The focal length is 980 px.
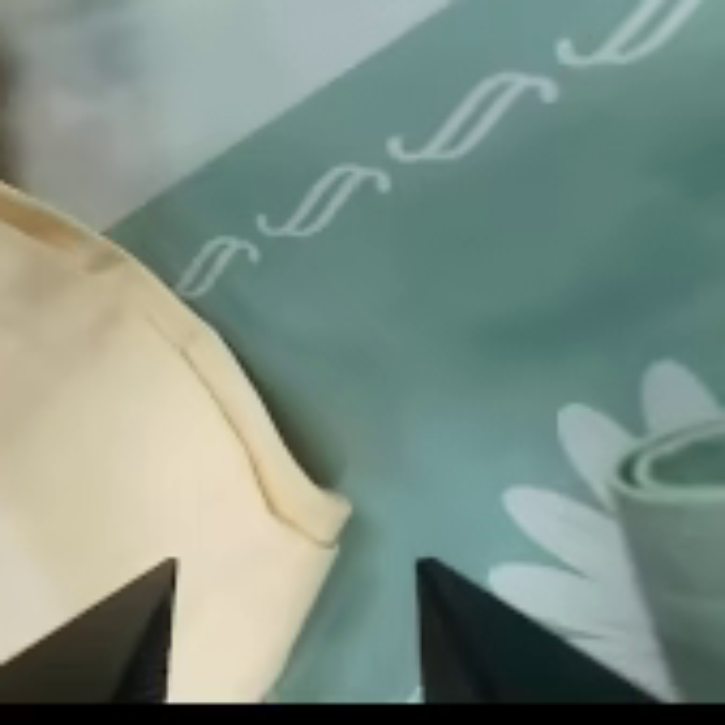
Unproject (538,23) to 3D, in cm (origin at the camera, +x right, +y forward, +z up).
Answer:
(3.1, 18.2, 6.1)

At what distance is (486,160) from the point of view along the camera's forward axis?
19.5 centimetres

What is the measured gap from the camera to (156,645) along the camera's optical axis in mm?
170

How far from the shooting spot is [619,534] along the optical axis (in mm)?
211

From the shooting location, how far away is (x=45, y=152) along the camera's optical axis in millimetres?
247

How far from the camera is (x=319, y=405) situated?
23.6 centimetres

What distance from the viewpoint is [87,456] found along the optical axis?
10.83 inches

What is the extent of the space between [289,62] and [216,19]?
20mm

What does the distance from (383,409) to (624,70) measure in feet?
0.293

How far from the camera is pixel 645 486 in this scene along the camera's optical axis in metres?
0.196

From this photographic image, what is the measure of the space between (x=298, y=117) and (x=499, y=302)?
0.191 feet

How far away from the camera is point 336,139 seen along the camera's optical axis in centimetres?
20.8

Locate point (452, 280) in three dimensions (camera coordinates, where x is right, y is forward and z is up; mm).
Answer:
(19, 208, 17)

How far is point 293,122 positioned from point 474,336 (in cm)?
6.0

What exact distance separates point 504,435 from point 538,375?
1.7 cm

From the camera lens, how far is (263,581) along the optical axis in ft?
0.843

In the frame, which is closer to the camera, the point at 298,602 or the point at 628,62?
the point at 628,62

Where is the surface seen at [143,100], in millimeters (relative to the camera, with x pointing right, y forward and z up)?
(-51, 228, 61)

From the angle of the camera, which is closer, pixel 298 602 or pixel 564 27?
pixel 564 27

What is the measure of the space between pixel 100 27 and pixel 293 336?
0.276ft

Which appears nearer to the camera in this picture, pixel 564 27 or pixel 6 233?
pixel 564 27
